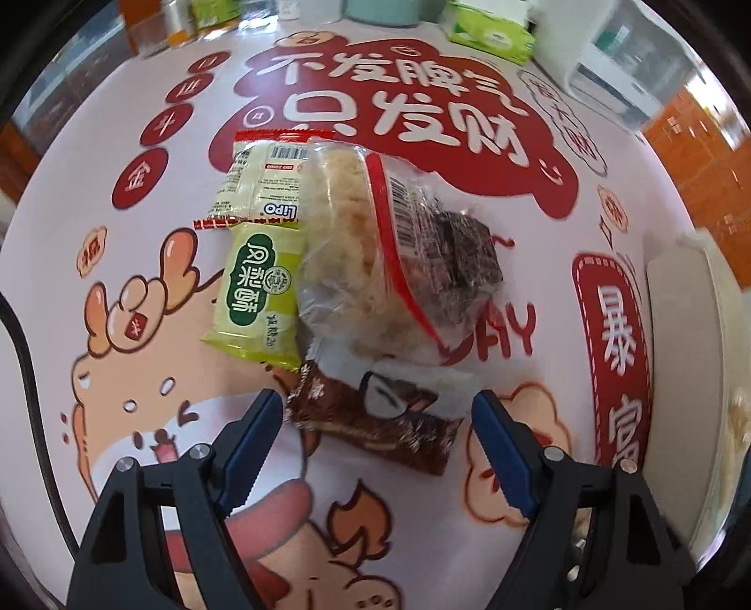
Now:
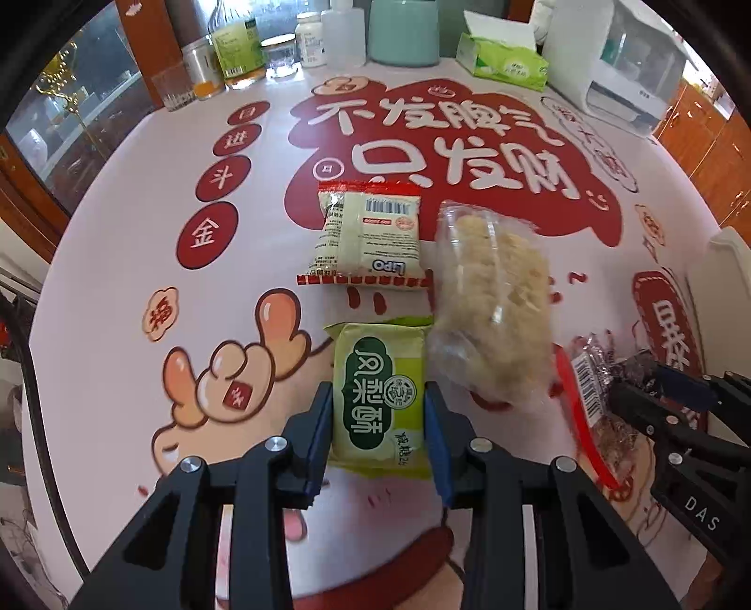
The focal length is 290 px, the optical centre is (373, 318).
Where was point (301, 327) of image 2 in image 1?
[193, 264]
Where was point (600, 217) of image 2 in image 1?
[548, 188]
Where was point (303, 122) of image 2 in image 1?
[253, 72]
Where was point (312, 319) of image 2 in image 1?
[204, 257]
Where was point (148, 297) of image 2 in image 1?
[84, 237]
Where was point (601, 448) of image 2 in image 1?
hidden
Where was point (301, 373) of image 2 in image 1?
[186, 307]
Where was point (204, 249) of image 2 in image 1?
[134, 192]
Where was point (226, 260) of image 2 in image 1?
[148, 202]
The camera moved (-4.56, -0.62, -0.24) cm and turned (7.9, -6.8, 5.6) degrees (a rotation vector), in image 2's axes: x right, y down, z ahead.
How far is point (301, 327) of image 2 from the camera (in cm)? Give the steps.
Same point in image 1: (193, 264)
Lens distortion: too large to triangulate
Depth by eye ~ 15.3 cm
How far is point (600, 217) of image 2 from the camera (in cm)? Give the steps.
Same point in image 1: (548, 188)
Lens distortion: too large to triangulate
Depth by eye ~ 18.8 cm
